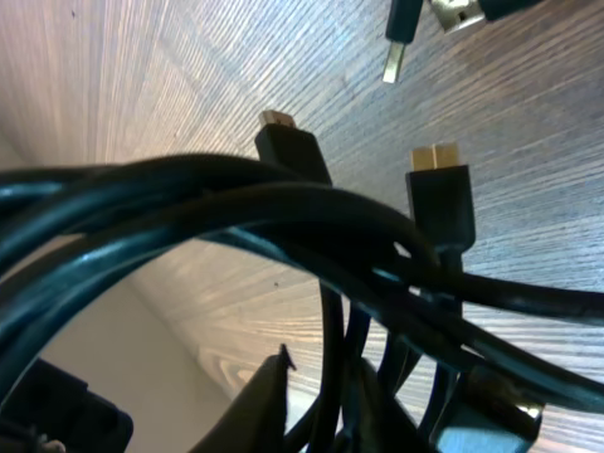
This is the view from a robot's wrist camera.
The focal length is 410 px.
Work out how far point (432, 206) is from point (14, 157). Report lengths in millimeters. 842 mm.
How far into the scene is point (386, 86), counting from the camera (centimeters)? 16.2 cm.
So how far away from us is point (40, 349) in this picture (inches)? 2.5 in.
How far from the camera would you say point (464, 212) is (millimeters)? 100 mm.
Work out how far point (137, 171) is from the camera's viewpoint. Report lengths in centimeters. 6.2 cm.
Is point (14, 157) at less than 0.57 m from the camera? No.
